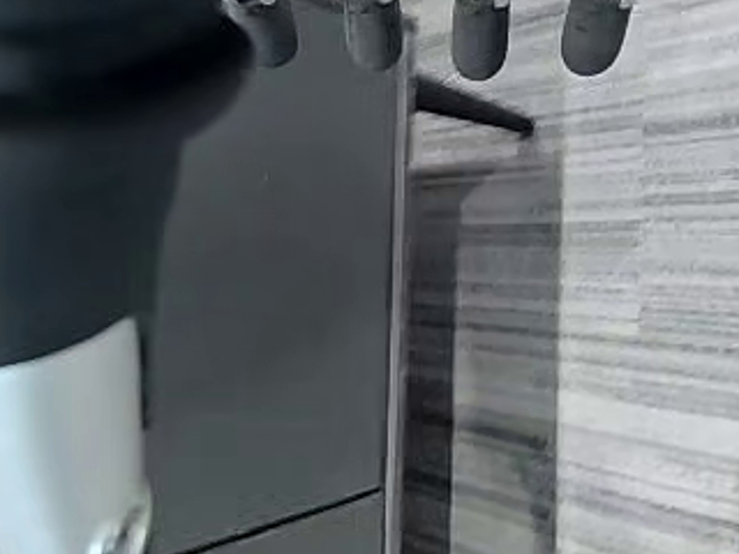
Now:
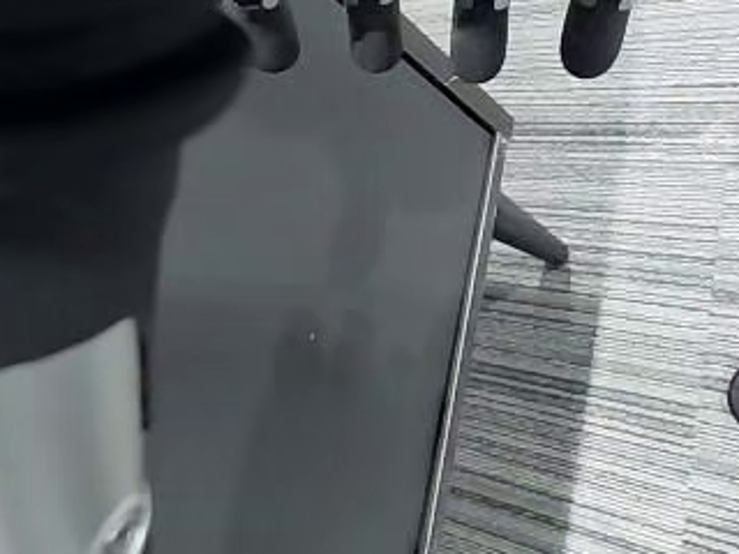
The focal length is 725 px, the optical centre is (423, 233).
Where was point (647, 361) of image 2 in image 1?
[601, 194]
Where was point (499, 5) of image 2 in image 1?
on the gripper
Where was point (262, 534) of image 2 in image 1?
[259, 316]
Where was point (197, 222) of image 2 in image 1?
hidden
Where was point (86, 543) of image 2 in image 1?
on the gripper
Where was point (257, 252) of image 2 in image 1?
[213, 143]
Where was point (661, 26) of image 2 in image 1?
out of view
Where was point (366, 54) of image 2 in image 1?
on the gripper
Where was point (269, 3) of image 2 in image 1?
on the gripper
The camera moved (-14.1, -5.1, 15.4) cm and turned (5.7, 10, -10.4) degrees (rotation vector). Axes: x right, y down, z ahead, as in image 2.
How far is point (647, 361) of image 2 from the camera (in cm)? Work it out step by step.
Same point in image 1: (601, 194)
Lens distortion: small
Corrected for the turn = (601, 194) rotated by (-5.7, -10, 10.4) degrees = (469, 287)
Shift in x = 469 - 647 = -178 px
Pixels from centre = 469 - 423 = 46 px
Depth = (focal length * move right - pixels from centre * move ahead) / shift = (725 * (-14.1) - 46 * 15.4) / (-178) = (-10222.5 - 708.4) / (-178) = -10930.9 / (-178) = 61.4 cm
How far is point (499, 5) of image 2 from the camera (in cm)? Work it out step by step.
Same point in image 1: it moves with the camera, so can't triangulate
Depth by eye: about 16.3 cm
